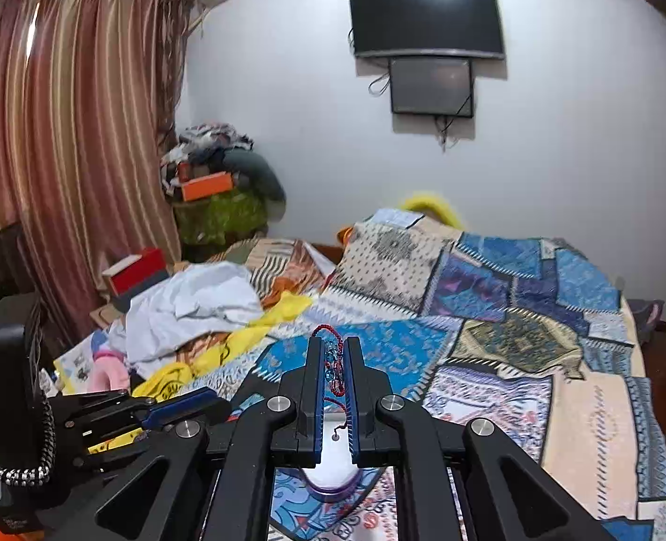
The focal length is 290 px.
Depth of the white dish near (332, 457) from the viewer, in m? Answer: approx. 0.249 meters
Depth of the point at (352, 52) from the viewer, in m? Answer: approx. 1.216 meters
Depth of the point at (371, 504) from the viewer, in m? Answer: approx. 0.199 meters
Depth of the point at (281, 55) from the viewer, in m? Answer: approx. 1.363 meters
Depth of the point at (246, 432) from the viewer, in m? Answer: approx. 0.066 meters
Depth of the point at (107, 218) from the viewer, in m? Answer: approx. 1.332 meters
